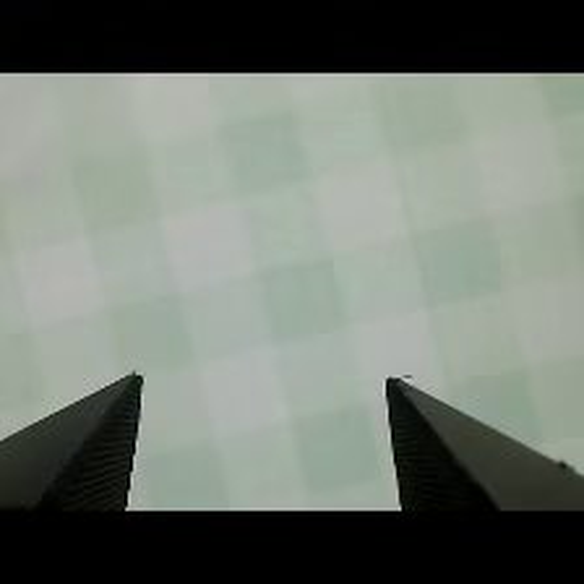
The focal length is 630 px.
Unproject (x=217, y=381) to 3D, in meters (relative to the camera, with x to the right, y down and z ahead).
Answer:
(-0.027, 0.040, 0.310)

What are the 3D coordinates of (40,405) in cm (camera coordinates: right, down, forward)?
(-11.7, 5.2, 31.7)

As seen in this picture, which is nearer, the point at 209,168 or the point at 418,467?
the point at 418,467

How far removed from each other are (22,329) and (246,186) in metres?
0.134

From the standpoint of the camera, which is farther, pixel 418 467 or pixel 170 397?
pixel 170 397

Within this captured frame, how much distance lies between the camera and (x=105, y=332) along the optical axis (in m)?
0.314

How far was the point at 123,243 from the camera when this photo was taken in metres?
0.313

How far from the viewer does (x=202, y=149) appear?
31.0cm

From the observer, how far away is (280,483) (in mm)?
309

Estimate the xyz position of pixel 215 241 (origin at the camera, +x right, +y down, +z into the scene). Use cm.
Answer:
(-2.8, -3.0, 31.0)

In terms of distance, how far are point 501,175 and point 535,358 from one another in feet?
0.292

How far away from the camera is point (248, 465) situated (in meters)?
0.310

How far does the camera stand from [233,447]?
31.0 cm

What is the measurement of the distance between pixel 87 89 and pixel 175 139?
0.052 metres

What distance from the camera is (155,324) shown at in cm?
31.2

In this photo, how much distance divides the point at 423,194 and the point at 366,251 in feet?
0.128

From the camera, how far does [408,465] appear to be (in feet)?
0.359

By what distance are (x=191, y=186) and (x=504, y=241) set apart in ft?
0.506

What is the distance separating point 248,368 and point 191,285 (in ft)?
0.164

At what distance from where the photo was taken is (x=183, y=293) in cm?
31.1

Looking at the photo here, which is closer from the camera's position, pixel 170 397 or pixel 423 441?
pixel 423 441
